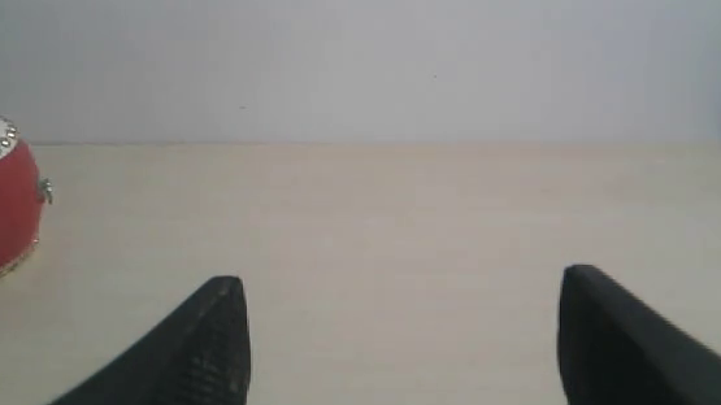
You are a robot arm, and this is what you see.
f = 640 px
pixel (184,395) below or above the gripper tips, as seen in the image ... below
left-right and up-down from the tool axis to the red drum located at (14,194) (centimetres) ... left by 26.4, down by 12.2
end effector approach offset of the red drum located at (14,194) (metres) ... 0.316
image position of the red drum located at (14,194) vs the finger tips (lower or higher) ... higher
